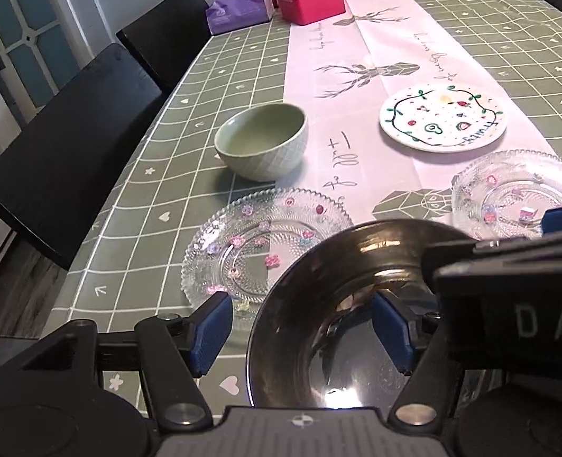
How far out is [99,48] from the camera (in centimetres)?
121.1

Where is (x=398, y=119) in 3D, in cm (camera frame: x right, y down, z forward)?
(13.3, -12.3, 42.2)

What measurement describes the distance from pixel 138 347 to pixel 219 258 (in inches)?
10.12

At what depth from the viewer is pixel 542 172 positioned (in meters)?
0.316

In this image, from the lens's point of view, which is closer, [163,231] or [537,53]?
[163,231]

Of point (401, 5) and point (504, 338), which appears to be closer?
point (504, 338)

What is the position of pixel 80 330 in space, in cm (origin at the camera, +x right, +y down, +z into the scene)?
(-5.3, 2.7, 9.3)

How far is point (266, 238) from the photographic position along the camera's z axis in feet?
1.155

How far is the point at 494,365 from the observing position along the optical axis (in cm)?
7.1

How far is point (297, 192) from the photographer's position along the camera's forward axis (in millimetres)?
372

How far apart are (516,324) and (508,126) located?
39.8cm

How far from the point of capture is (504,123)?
0.365 metres

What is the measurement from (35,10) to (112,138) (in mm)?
1265

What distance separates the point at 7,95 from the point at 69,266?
176.5cm

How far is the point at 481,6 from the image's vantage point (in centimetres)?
66.5

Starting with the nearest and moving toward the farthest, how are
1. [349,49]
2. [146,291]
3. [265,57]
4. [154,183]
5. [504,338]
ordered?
[504,338] < [146,291] < [154,183] < [349,49] < [265,57]

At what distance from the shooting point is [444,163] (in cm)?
36.1

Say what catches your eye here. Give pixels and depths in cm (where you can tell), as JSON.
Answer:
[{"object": "table", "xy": [537, 26], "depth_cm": 54.2}, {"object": "steel bowl", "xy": [326, 302]}]
